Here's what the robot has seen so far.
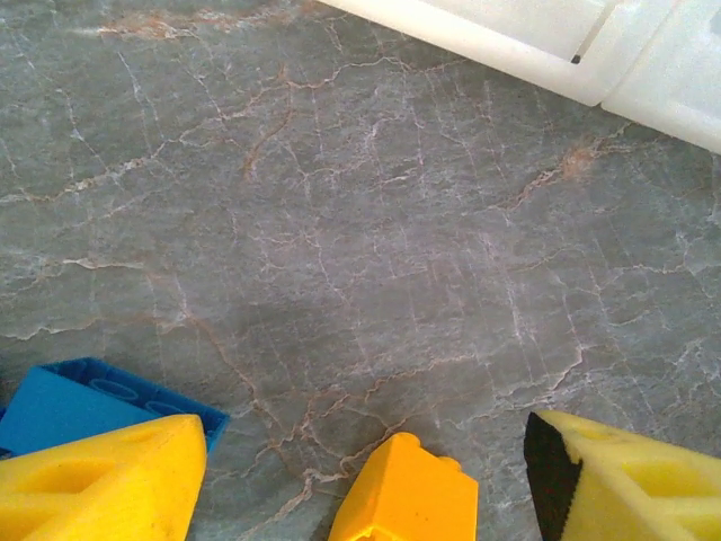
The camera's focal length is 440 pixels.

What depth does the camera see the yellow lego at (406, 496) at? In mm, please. 123 millimeters
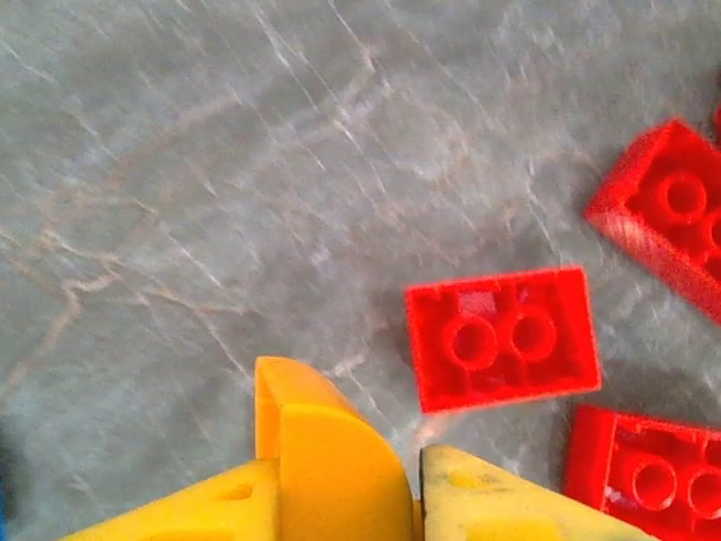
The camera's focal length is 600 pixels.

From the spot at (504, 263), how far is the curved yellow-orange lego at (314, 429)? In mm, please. 110 millimeters
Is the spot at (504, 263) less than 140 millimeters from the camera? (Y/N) N
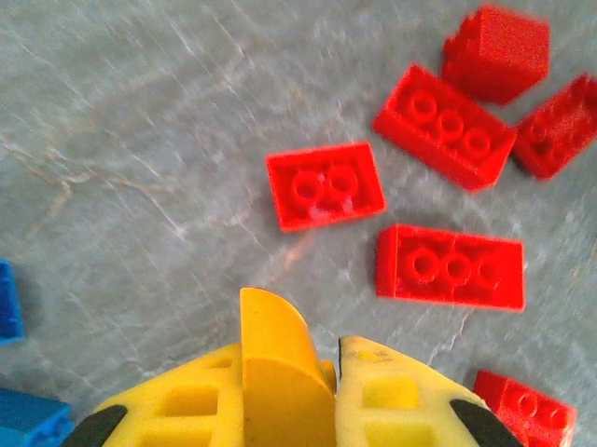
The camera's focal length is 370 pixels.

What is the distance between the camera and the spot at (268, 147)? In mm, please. 180 millimeters
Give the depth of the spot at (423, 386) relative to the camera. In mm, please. 67 millimeters
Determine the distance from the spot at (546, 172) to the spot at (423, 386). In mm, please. 169 millimeters
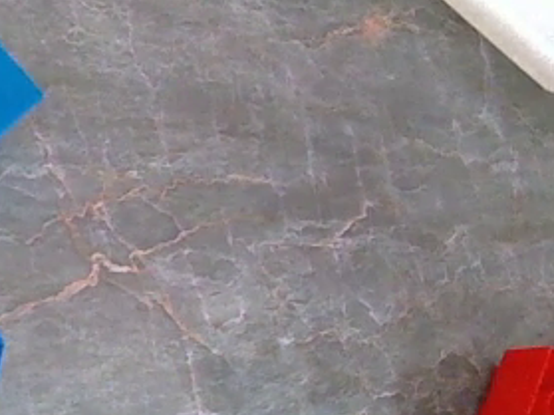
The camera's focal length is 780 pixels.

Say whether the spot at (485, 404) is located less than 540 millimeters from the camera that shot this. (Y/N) Y
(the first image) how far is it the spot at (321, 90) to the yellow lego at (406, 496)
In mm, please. 135 millimeters
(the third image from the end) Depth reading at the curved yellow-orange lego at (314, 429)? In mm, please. 80 millimeters
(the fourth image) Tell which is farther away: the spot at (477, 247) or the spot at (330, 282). the spot at (477, 247)
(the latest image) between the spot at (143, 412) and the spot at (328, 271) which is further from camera the spot at (328, 271)
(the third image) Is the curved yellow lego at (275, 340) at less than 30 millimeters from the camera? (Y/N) N
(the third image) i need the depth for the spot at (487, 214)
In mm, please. 195 millimeters
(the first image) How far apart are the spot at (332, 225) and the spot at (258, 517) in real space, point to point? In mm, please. 97 millimeters
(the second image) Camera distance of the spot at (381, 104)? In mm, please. 174 millimeters
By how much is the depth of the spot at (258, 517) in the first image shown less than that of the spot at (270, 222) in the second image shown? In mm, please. 30 millimeters
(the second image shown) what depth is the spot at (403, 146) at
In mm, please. 175 millimeters
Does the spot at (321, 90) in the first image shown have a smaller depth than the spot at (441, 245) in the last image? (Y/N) Y
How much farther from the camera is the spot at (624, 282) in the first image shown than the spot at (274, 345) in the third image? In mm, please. 97 millimeters
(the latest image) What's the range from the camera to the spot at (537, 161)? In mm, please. 348 millimeters
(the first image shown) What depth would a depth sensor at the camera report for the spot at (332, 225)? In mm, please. 153 millimeters
